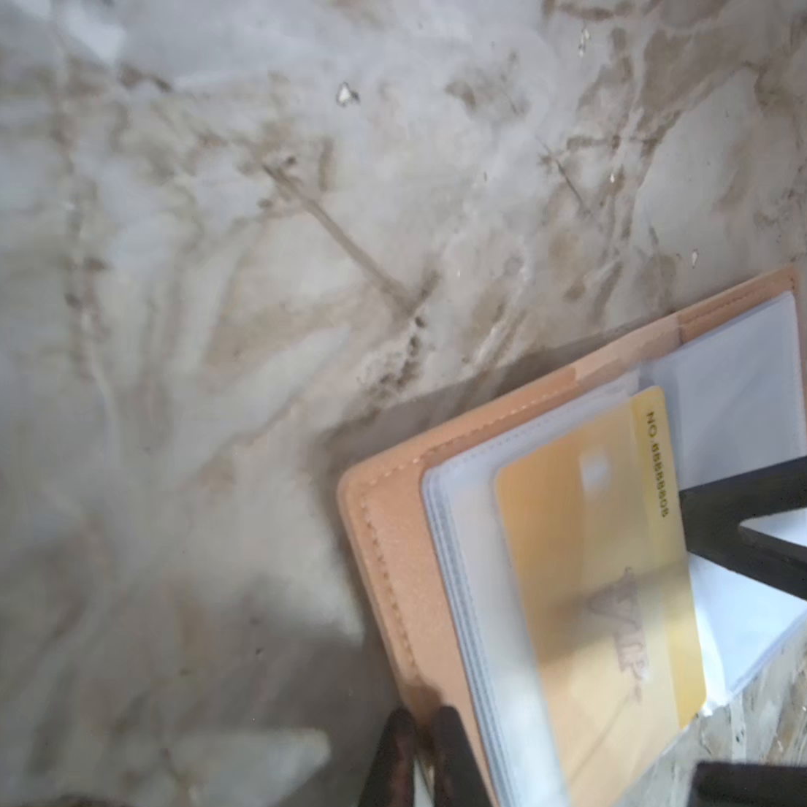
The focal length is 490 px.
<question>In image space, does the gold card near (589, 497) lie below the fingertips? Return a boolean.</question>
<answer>False.</answer>
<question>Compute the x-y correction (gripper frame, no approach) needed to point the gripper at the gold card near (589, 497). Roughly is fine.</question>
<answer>Go 38 mm to the right and 29 mm up.</answer>
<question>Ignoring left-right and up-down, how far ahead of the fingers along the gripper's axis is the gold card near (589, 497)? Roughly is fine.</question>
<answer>34 mm along the approach axis.</answer>
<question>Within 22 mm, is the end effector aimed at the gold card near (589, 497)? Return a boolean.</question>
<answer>False</answer>
